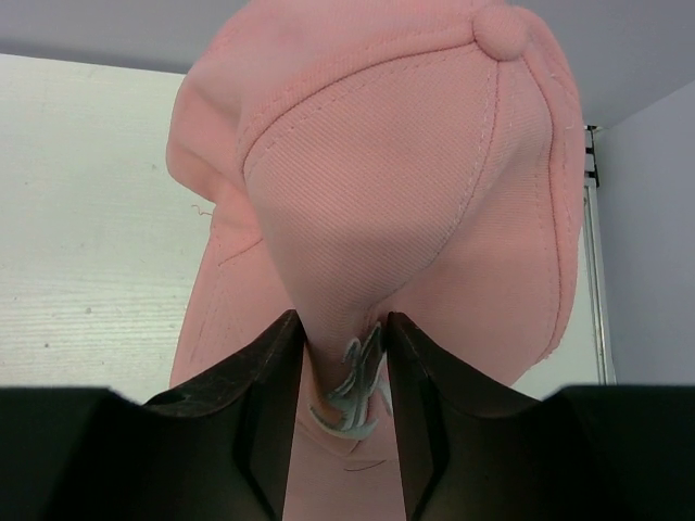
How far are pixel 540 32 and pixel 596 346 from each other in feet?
1.386

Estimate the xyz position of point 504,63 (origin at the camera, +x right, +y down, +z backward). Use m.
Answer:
(0.045, -0.055, -0.120)

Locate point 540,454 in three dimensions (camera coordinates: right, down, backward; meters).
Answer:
(0.017, 0.017, -0.037)

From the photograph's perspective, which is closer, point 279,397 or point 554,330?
point 279,397

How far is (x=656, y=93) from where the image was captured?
0.438 metres

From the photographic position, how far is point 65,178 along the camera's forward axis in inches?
13.94

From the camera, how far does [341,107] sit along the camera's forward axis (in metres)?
0.108

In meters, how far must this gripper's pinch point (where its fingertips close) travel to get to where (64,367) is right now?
0.292

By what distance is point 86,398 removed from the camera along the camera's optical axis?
0.034 m

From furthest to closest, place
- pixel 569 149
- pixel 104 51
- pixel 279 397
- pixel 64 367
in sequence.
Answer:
pixel 104 51 > pixel 64 367 > pixel 569 149 > pixel 279 397

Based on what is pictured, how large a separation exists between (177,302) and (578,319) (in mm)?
399

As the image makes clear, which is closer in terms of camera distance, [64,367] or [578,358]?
[64,367]

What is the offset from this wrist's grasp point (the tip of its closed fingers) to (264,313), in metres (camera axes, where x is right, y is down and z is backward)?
(-0.027, 0.001, -0.009)

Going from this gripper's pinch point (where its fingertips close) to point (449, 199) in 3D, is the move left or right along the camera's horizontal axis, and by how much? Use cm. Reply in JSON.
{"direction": "right", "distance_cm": 3.1}

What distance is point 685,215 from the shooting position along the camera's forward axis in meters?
0.424

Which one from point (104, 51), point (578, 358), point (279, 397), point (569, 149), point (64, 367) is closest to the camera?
point (279, 397)

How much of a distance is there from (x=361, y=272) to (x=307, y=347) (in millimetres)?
36

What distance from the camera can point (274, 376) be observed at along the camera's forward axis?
9.4 cm

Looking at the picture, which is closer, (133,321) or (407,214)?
(407,214)

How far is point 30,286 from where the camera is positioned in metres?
0.336

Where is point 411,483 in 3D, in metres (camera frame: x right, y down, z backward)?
(0.014, 0.049, -0.092)

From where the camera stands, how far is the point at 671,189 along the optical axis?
438 mm

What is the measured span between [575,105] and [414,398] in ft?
0.373

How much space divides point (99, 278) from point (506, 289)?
326mm

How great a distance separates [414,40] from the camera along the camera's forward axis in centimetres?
11.1

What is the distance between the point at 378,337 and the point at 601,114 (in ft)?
1.571

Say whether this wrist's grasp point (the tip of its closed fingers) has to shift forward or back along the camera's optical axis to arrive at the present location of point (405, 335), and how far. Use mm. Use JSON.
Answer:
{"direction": "back", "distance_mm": 35}
